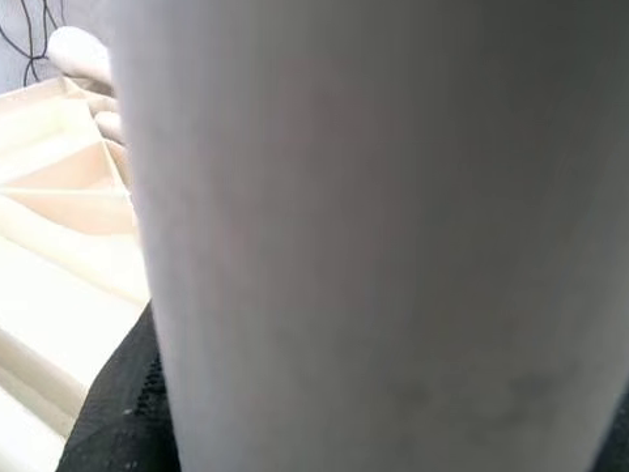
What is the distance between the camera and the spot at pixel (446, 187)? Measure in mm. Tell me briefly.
About 46 mm.
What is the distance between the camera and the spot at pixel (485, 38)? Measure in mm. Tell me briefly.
About 40 mm.
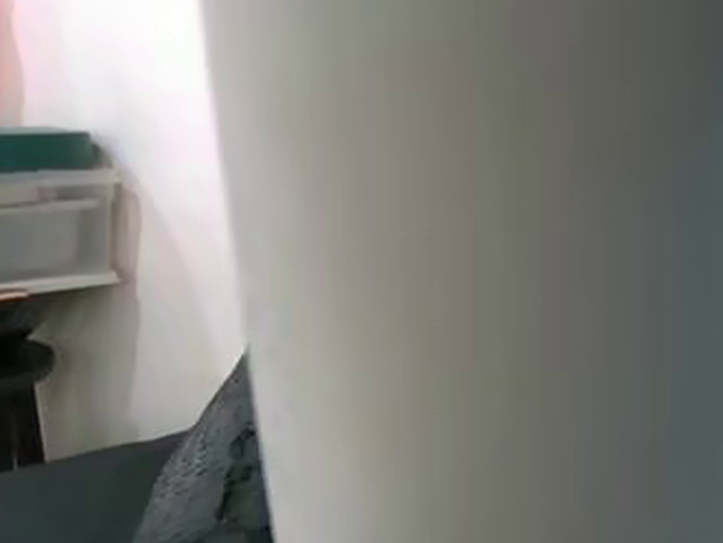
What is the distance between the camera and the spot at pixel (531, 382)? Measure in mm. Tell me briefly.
About 54 mm.
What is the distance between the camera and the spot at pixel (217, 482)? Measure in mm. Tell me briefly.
About 71 mm.
